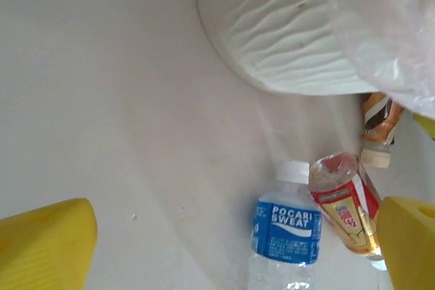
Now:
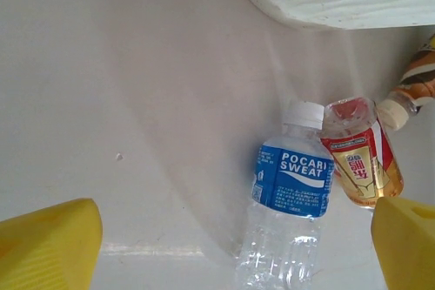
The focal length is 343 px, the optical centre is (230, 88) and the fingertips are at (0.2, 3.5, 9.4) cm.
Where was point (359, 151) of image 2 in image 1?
[345, 201]
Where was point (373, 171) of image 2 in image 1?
[361, 219]
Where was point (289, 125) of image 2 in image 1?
[280, 182]
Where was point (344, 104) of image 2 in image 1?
[331, 160]
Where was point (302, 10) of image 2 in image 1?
[280, 84]
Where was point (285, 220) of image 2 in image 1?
[279, 268]
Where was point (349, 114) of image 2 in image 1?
[335, 168]
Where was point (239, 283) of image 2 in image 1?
out of view
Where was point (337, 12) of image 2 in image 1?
[307, 86]
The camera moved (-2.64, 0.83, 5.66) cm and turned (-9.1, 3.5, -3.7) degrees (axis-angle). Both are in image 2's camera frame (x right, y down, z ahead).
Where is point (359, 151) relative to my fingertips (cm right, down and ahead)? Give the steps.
Same point in image 1: (345, 201)
Lens distortion: small
With the camera's turn undone = (345, 201) rotated by (9.1, -3.5, 3.7) degrees = (313, 148)
Disparity in x = 313 − 359 = -46 px
Pixels from centre = 313 − 230 = 83 px
Depth = (focal length × move right − pixels from centre × move ahead) ÷ disparity = (343 × (-2.64) − 83 × 5.66) ÷ (-46) = (-905.52 − 469.78) ÷ (-46) = -1375.3 ÷ (-46) = 29.9 cm
Right of the camera = (x − centre x) × depth ÷ focal length = (359 − 230) × 29.9 ÷ 343 = 11.2 cm
Down from the camera = (y − centre y) × depth ÷ focal length = (151 − 88) × 29.9 ÷ 343 = 5.5 cm
Offset = (right, down, depth) − fingertips = (11.2, 5.5, 29.9) − (0.2, 3.5, 9.4) = (11.0, 2.0, 20.5) cm
Between the fingers? no
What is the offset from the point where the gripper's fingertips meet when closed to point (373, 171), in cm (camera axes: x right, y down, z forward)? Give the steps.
Same point in image 1: (361, 219)
Lens distortion: small
With the camera's turn undone = (361, 219) rotated by (9.1, -3.5, 3.7) degrees = (326, 165)
Disparity in x = 326 − 373 = -47 px
Pixels from centre = 326 − 230 = 96 px
Depth = (focal length × move right − pixels from centre × move ahead) ÷ disparity = (343 × (-2.64) − 96 × 5.66) ÷ (-47) = (-905.52 − 543.36) ÷ (-47) = -1448.88 ÷ (-47) = 30.8 cm
Right of the camera = (x − centre x) × depth ÷ focal length = (373 − 230) × 30.8 ÷ 343 = 12.8 cm
Down from the camera = (y − centre y) × depth ÷ focal length = (171 − 88) × 30.8 ÷ 343 = 7.5 cm
Offset = (right, down, depth) − fingertips = (12.8, 7.5, 30.8) − (0.2, 3.5, 9.4) = (12.6, 4.0, 21.4) cm
Between the fingers? no
